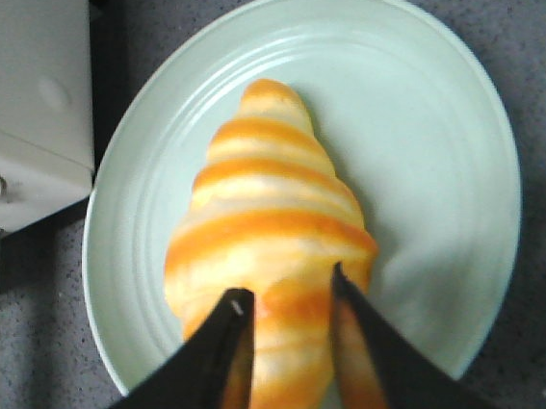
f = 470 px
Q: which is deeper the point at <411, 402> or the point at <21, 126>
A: the point at <21, 126>
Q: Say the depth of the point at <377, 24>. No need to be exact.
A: 20 cm
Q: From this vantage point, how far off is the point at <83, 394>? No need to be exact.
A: 25 cm
